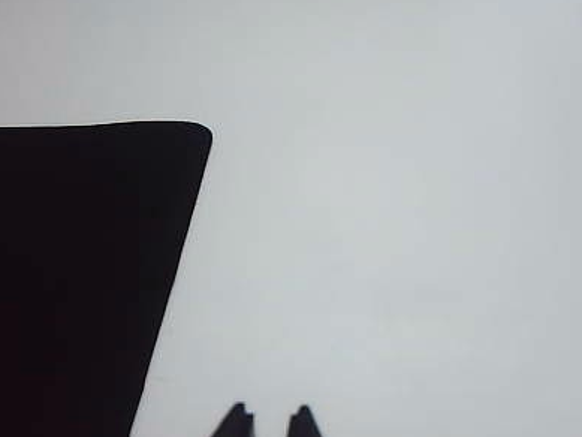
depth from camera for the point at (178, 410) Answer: around 11.6 in
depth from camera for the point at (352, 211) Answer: around 14.2 in
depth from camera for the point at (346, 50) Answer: around 18.4 in
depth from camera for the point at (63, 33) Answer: around 20.3 in
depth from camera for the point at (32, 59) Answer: around 19.5 in
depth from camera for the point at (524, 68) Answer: around 17.0 in
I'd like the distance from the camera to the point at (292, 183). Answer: around 15.0 in
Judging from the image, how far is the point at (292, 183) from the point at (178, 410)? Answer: around 5.5 in
